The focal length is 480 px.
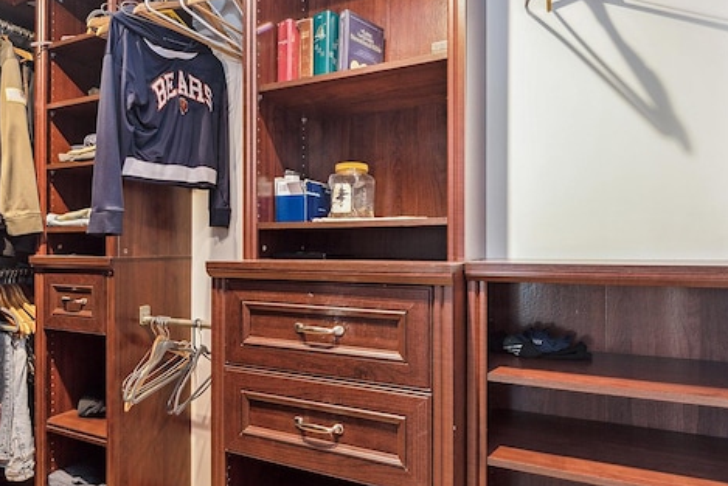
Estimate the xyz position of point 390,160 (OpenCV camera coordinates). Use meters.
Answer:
(0.08, -0.26, 1.49)

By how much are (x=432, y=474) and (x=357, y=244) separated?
74cm

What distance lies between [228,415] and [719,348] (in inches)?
47.9

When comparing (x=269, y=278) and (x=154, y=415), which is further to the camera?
(x=154, y=415)

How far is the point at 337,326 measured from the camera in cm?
110

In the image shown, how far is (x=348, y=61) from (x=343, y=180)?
332mm

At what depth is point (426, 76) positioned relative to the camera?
4.05 ft

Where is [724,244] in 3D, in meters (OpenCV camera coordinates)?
(0.91, 0.00, 1.22)

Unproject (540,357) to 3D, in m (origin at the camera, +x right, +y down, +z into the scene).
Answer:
(0.42, 0.27, 1.15)

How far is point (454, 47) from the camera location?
1106 millimetres

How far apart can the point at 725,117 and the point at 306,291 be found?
3.72ft

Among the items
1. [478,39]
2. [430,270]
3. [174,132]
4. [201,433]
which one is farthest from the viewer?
[201,433]

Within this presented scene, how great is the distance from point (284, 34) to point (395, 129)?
0.43 meters

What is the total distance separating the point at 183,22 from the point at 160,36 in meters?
0.16

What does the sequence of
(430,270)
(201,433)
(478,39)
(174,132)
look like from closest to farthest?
1. (430,270)
2. (478,39)
3. (174,132)
4. (201,433)

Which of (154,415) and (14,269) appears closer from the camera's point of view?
(154,415)

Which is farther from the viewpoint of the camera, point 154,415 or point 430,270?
point 154,415

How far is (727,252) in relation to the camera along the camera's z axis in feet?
3.98

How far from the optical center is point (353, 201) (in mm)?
1381

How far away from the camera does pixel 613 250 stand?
1312 mm

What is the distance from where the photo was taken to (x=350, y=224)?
1.23m

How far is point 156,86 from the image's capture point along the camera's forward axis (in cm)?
159

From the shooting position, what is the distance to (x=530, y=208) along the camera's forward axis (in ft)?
4.59
